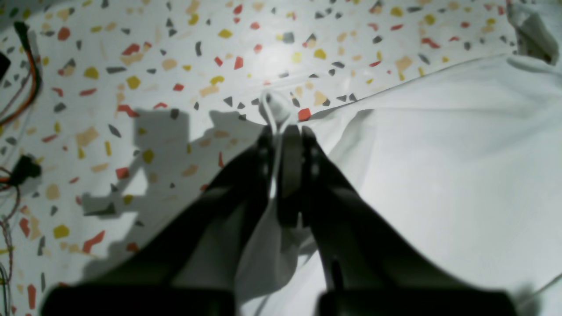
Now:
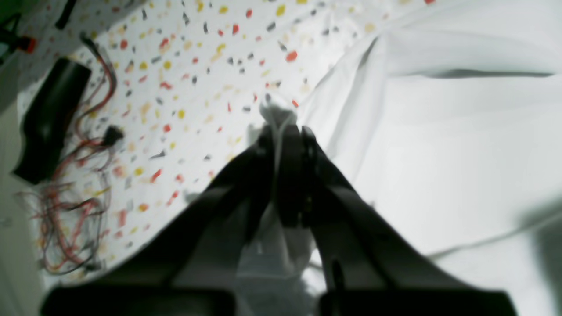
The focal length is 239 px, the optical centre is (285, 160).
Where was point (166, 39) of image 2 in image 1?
[136, 46]
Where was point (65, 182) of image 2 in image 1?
out of view
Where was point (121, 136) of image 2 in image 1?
[37, 171]
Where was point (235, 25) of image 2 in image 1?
[239, 58]
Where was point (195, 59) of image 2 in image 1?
[178, 86]
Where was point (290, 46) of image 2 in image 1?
[304, 103]
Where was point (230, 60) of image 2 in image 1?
[228, 100]
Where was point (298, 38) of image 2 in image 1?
[313, 96]
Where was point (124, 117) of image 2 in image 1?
[47, 143]
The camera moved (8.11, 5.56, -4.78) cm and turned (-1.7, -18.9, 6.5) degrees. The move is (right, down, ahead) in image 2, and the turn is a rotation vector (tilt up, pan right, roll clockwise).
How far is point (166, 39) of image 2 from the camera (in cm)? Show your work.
In image 1: (136, 46)
Lens distortion: small
Without the rotation = (136, 46) rotated by (1.7, 18.9, -6.5) degrees = (218, 65)
Shift in x = 218 - 166 = 52 px
Pixels from centre = 218 - 285 = -67 px
Depth = (focal length * move right - pixels from centre * move ahead) / shift = (239 * 8.11 - (-67) * (-4.78)) / 52 = (1938.29 - 320.26) / 52 = 1618.03 / 52 = 31.1 cm
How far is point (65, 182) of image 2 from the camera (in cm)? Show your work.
In image 1: out of view, so can't triangulate
Estimated depth: about 34.9 cm
